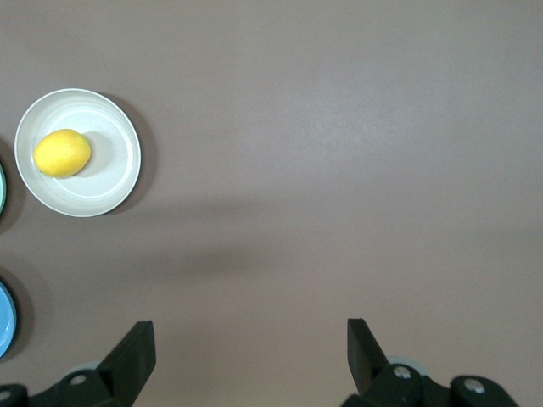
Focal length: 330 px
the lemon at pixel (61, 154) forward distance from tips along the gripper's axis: 320 millimeters
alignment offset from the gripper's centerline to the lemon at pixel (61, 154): left 291 millimeters; up 96 millimeters
